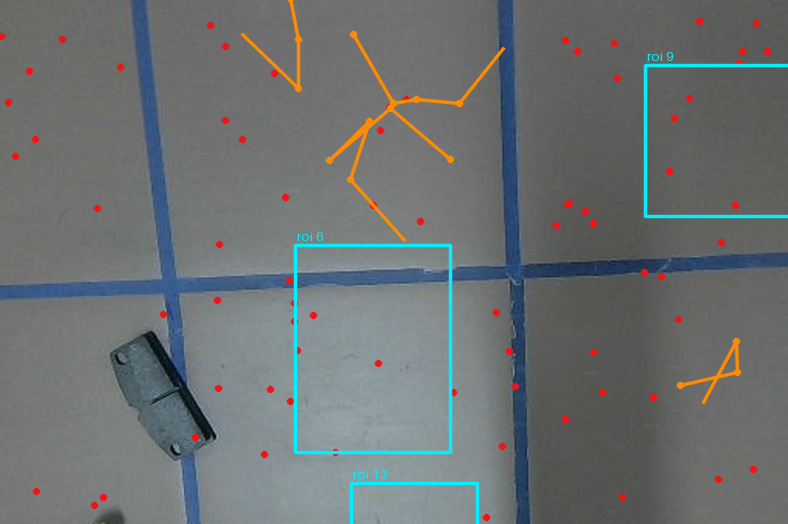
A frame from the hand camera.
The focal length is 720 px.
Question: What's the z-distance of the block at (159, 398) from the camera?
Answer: About 19.8 inches.

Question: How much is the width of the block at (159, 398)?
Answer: About 1.6 inches.

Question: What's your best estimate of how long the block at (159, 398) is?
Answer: About 3.5 inches.

